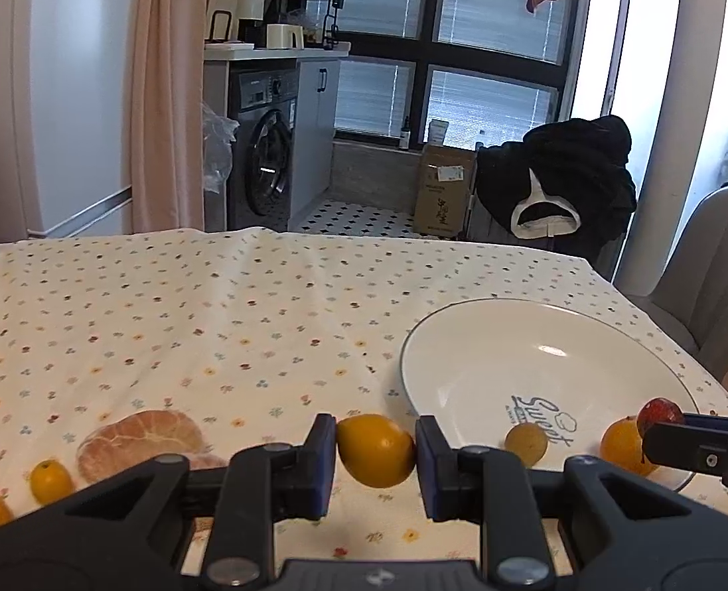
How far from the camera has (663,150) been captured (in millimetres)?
1101

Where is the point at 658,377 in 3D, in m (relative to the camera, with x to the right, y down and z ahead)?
(0.213, 0.058, 0.309)

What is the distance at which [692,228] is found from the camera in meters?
1.06

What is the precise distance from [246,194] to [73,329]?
4.854ft

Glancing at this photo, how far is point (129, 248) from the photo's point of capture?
0.47 m

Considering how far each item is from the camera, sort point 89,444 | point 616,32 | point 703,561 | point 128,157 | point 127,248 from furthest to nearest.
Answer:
1. point 616,32
2. point 128,157
3. point 127,248
4. point 89,444
5. point 703,561

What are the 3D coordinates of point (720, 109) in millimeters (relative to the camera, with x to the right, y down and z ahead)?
(920, -496, 971)

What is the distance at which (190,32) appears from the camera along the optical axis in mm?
1067

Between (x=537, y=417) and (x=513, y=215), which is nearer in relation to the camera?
(x=537, y=417)

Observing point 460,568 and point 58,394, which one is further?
point 58,394

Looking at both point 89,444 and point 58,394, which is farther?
point 58,394

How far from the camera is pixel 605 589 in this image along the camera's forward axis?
0.05 meters

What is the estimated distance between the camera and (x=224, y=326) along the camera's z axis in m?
0.37

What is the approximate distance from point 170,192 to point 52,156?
15.34 inches

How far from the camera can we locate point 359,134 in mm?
2794

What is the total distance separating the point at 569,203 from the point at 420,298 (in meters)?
0.87

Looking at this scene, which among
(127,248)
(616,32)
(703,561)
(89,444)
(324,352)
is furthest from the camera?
(616,32)

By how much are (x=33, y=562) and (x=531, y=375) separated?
1.102ft

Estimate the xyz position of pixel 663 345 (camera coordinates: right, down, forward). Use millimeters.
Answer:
(288, 46, 411)

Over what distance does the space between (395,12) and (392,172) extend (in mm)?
946

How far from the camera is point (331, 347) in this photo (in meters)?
0.35

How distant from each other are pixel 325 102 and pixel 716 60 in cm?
192.6

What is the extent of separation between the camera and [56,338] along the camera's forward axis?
1.075 feet
